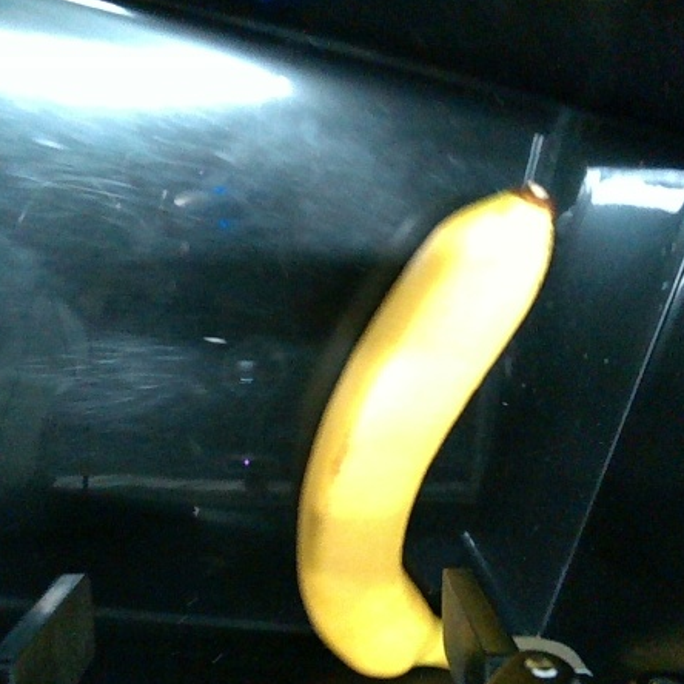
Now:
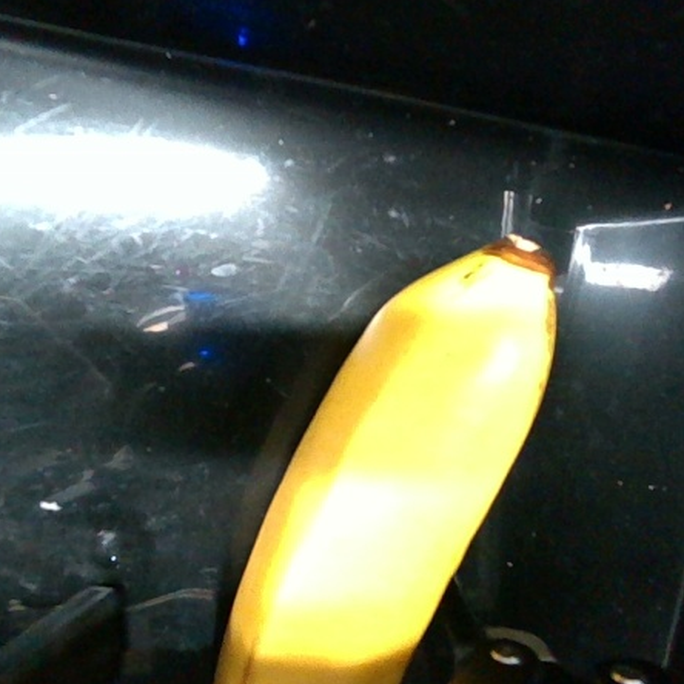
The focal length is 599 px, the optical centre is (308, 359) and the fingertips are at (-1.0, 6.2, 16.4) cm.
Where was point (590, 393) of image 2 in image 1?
[573, 293]
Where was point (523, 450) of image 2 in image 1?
[518, 331]
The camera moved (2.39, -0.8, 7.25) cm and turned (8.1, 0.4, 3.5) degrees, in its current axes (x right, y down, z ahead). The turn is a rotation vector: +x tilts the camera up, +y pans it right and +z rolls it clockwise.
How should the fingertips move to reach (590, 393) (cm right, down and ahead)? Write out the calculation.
Same point in image 1: (573, 293)
Lens distortion: small
Corrected for the turn = (573, 293) rotated by (-8.1, -0.4, -3.5) degrees = (564, 362)
Shift in y = 362 - 393 = -31 px
Pixels from centre = 362 - 359 = 3 px
Depth = (focal length * move down - pixels from centre * move ahead) / shift = (599 * (-0.8) - 3 * 7.25) / (-31) = (-479.2 - 21.75) / (-31) = -500.95 / (-31) = 16.2 cm
Right of the camera = (x - centre x) * depth / focal length = (590 - 308) * 16.2 / 599 = 7.6 cm
Down from the camera = (y - centre y) * depth / focal length = (393 - 359) * 16.2 / 599 = 0.9 cm
From the fingertips = (right, down, depth) - fingertips = (7.6, 0.9, 16.2) - (-1.0, 6.2, 16.4) = (8.6, -5.3, -0.2) cm
Between the fingers? no
